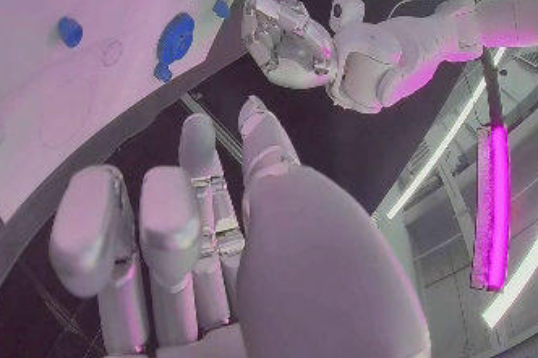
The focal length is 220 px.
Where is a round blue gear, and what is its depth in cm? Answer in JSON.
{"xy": [175, 41], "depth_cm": 24.0}
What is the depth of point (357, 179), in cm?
138.6
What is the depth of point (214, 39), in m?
0.41
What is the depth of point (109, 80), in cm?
18.9
